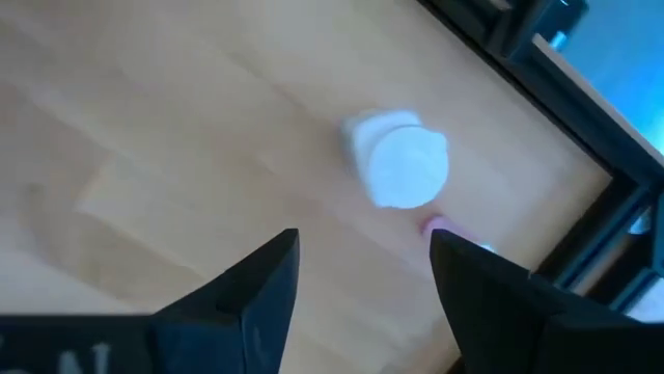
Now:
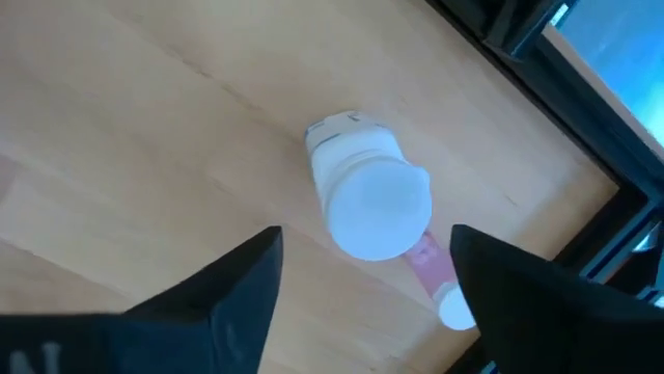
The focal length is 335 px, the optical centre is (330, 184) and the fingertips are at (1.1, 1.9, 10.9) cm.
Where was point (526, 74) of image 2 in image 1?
[522, 76]
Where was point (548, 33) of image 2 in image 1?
[538, 42]
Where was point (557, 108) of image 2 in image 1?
[551, 106]
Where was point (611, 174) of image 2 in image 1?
[605, 165]
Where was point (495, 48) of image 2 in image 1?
[494, 54]
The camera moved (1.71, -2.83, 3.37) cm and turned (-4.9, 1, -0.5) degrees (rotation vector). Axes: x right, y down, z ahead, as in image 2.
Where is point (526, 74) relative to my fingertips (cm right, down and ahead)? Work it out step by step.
Match in image 1: (522, 76)
Lens distortion: small
With the camera's turn undone = (522, 76) rotated by (4.9, -1, 0.5) degrees = (521, 46)
Disparity in y = 46 − 74 = -28 px
Pixels from centre = 46 − 184 = -138 px
Depth = (focal length × move down − pixels from centre × move ahead) / disparity = (335 × (-2.83) − (-138) × 3.37) / (-28) = (-948.05 − (-465.06)) / (-28) = -482.99 / (-28) = 17.2 cm
Right of the camera = (x − centre x) × depth / focal length = (526 − 330) × 17.2 / 335 = 10.1 cm
Down from the camera = (y − centre y) × depth / focal length = (74 − 184) × 17.2 / 335 = -5.6 cm
From the fingertips = (right, down, depth) − fingertips = (10.1, -5.6, 17.2) − (1.1, 1.9, 10.9) = (9.0, -7.5, 6.3) cm
Between the fingers? no
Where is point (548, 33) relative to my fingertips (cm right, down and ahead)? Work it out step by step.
Match in image 1: (538, 42)
Lens distortion: small
With the camera's turn undone = (538, 42) rotated by (4.9, -1, 0.5) degrees = (540, 11)
Disparity in y = 11 − 33 = -22 px
Pixels from centre = 11 − 184 = -173 px
Depth = (focal length × move down − pixels from centre × move ahead) / disparity = (335 × (-2.83) − (-173) × 3.37) / (-22) = (-948.05 − (-583.01)) / (-22) = -365.04 / (-22) = 16.6 cm
Right of the camera ≈ 11.0 cm
Down from the camera ≈ -7.5 cm
From the fingertips = (right, down, depth) − fingertips = (11.0, -7.5, 16.6) − (1.1, 1.9, 10.9) = (9.9, -9.4, 5.7) cm
Between the fingers? no
